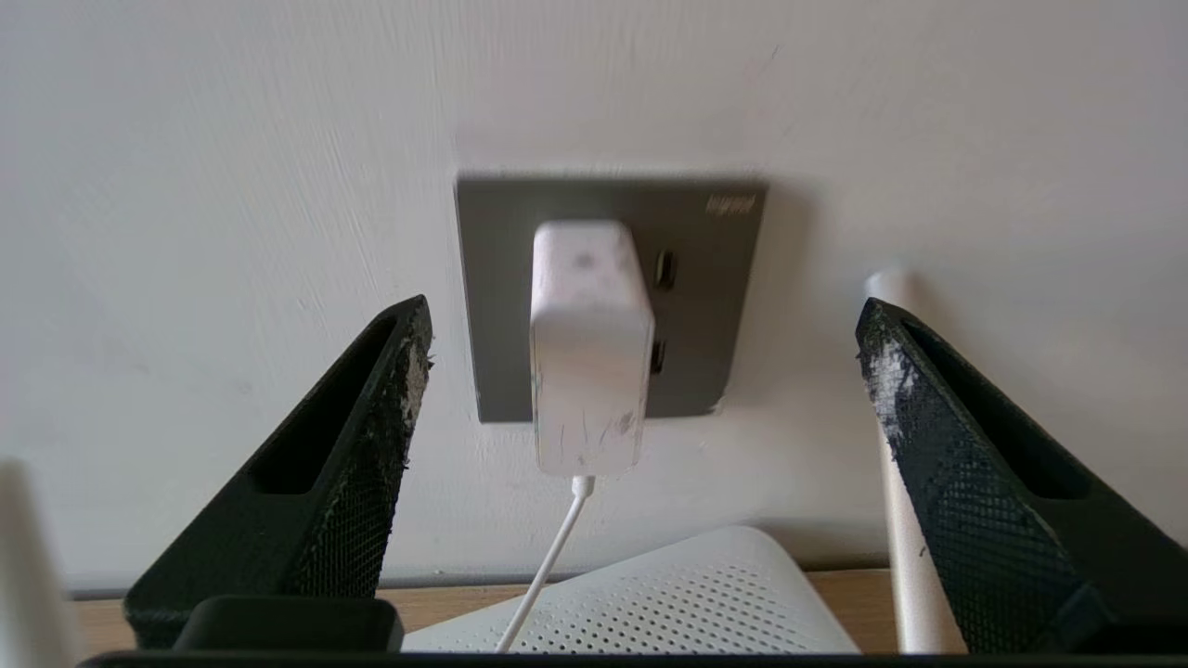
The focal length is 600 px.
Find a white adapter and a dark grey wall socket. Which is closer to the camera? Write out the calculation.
White adapter: at (591, 323), depth ≈ 14.0 cm
Dark grey wall socket: at (690, 219), depth ≈ 17.3 cm
Depths: 14.0 < 17.3
Answer: white adapter
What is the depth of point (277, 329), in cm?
20.0
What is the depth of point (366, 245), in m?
0.182
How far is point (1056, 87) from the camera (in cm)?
16.3
